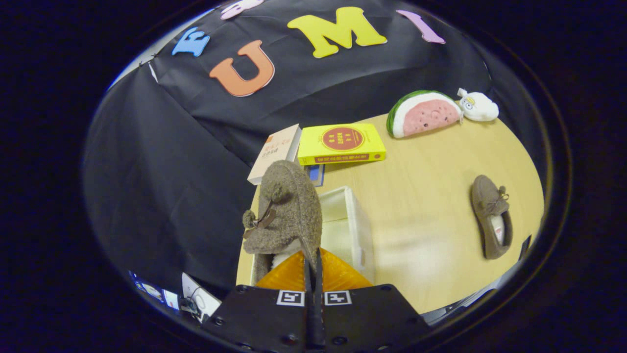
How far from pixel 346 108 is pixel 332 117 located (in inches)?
3.61

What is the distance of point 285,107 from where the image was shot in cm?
72.1

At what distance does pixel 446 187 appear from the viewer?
0.976 ft

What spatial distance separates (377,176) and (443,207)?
21.0 centimetres

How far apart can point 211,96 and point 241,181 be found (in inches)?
26.16

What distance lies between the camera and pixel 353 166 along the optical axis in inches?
18.91

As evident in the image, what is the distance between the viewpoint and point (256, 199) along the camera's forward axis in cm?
58.6

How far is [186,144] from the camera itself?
0.66 meters

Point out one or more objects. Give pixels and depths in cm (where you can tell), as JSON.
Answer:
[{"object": "yellow book", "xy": [341, 143], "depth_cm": 46.6}, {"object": "wooden table", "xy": [421, 196], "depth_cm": 32.2}, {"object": "watermelon-slice plush", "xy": [422, 113], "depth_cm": 36.9}, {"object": "white storage box", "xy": [357, 231], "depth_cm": 19.8}, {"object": "fuzzy brown shoe", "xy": [286, 211]}, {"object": "small white plush", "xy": [477, 106]}]

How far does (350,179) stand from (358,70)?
22.67 inches

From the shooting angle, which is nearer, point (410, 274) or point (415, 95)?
point (410, 274)

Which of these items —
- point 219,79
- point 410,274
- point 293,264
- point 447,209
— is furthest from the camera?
point 219,79

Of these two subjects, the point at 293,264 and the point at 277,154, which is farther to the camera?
the point at 277,154

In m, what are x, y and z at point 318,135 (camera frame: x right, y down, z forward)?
(0.000, -0.170, 0.516)

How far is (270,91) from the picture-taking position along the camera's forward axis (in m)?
0.65

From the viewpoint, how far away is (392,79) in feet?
1.74

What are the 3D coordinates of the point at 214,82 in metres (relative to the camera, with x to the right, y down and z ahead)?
(-0.594, -0.635, 0.571)

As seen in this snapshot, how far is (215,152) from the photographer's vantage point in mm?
814
